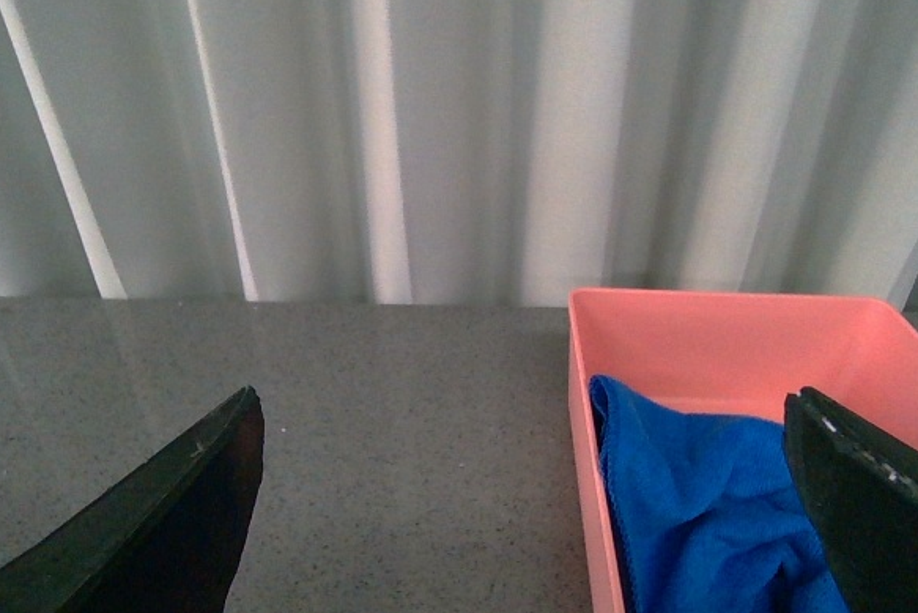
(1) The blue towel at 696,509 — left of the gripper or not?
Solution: No.
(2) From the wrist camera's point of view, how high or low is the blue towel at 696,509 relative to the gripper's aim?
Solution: Down by 22.5cm.
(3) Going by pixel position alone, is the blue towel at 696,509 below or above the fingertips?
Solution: Below.
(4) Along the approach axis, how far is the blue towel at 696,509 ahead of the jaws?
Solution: 16.1cm.
